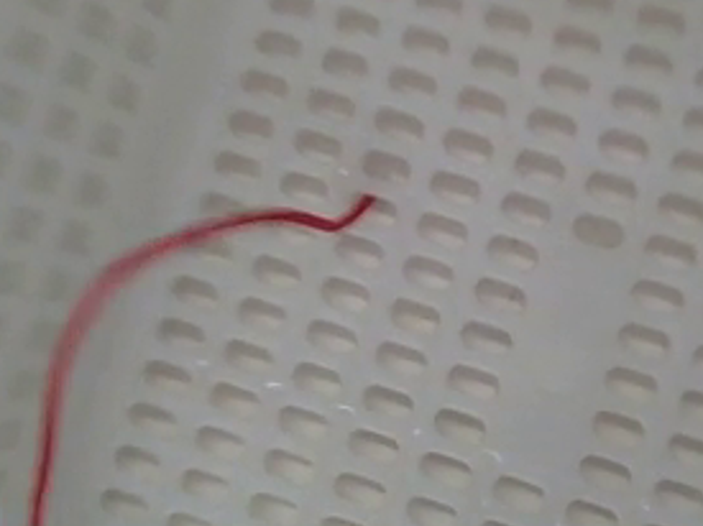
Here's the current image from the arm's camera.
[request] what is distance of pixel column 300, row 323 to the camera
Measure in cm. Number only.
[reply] 21.5
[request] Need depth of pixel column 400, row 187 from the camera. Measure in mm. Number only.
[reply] 213
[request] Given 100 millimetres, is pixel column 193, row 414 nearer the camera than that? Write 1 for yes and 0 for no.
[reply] 0
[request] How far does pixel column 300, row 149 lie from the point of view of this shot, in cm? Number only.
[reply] 21.8
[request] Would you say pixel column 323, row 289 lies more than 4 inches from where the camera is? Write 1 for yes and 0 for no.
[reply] 1
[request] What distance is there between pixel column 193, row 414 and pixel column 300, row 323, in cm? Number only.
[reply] 3.0
